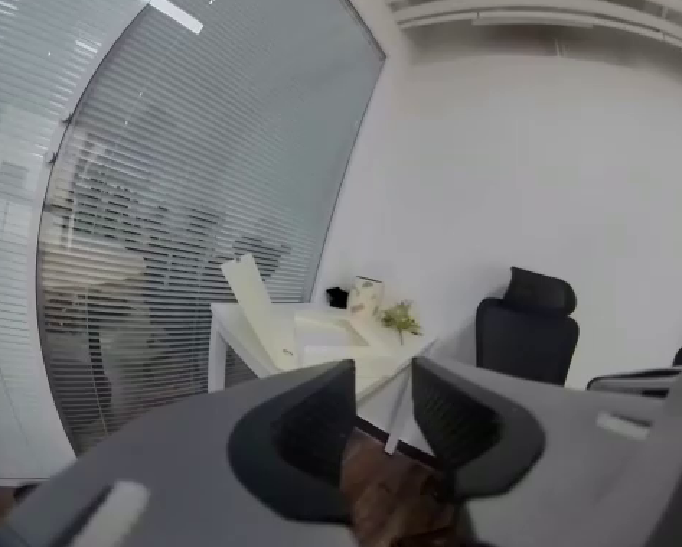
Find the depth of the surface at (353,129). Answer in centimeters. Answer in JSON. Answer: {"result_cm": 105.2}
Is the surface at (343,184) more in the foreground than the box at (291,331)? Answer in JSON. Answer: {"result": false}
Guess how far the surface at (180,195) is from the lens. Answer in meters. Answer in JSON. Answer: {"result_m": 0.611}
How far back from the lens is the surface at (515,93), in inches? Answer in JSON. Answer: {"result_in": 30.4}
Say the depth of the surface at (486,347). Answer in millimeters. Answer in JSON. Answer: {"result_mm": 670}
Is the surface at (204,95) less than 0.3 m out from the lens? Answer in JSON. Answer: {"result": false}
